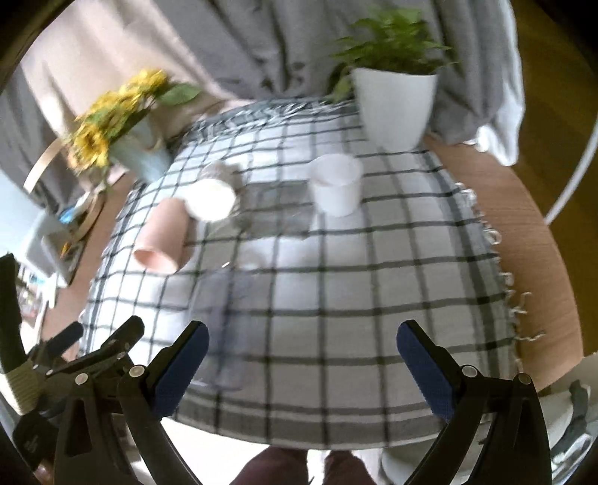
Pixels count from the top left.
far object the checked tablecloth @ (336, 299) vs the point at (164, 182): point at (164, 182)
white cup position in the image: (336, 185)
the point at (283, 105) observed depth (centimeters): 46
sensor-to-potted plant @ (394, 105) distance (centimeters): 28
